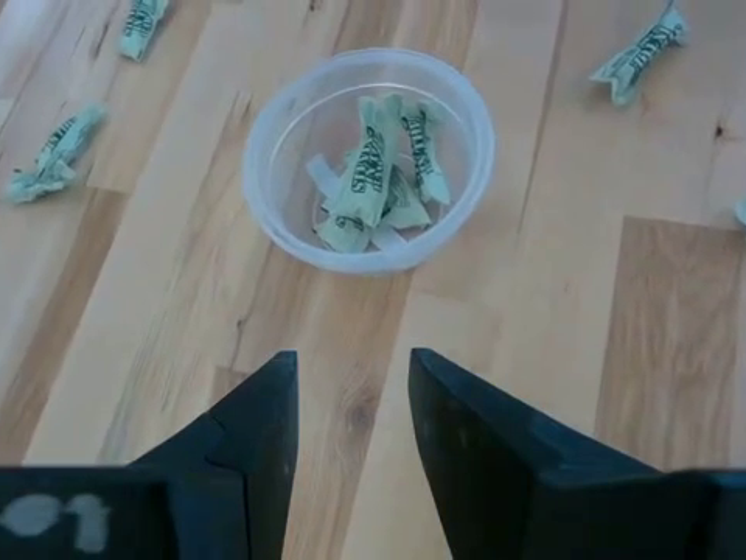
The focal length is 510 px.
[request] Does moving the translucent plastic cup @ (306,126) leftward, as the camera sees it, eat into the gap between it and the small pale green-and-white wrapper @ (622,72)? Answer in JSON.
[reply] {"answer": "no"}
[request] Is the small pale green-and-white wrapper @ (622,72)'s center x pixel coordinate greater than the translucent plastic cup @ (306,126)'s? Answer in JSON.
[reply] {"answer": "yes"}
